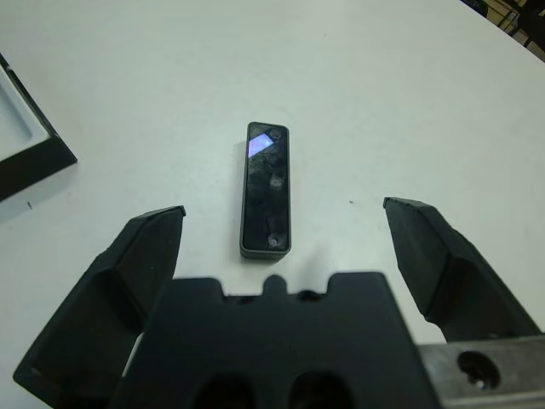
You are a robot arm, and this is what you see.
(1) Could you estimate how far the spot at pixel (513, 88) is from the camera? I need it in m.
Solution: 0.280
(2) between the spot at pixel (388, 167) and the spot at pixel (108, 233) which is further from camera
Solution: spot at pixel (388, 167)
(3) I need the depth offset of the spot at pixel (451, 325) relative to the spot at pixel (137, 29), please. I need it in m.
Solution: -0.132
